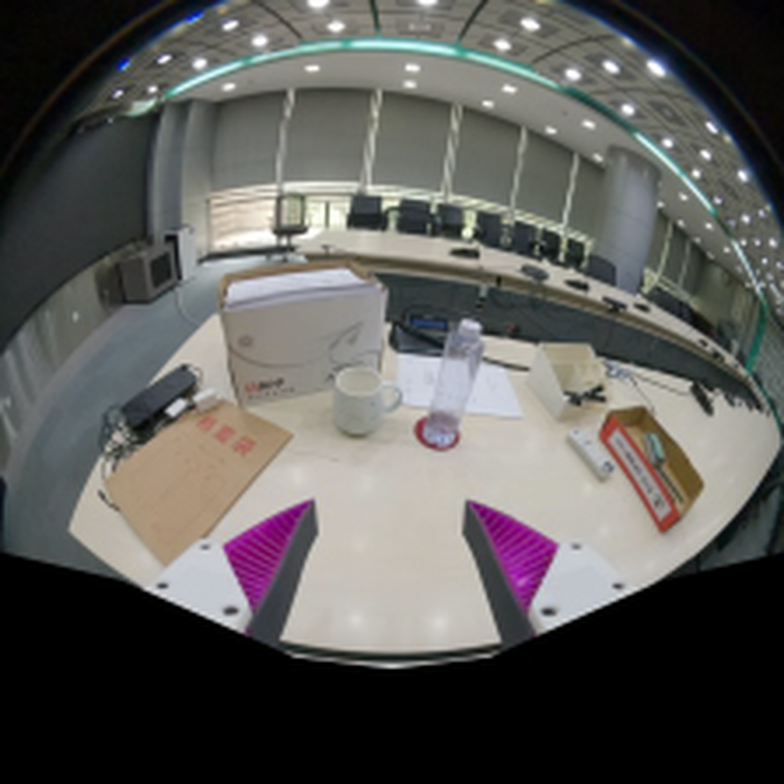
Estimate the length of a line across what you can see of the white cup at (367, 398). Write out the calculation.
True span: about 11.5 cm
Endpoints: (367, 369), (367, 432)
Span in pixels = 432 - 369 = 63 px
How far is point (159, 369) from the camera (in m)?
1.825
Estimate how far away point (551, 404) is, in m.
0.673
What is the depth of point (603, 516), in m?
0.446
